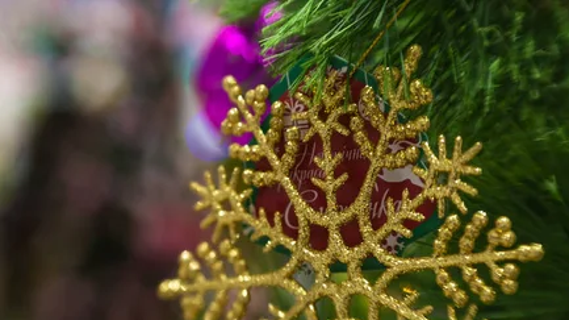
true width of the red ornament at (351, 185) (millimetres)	46
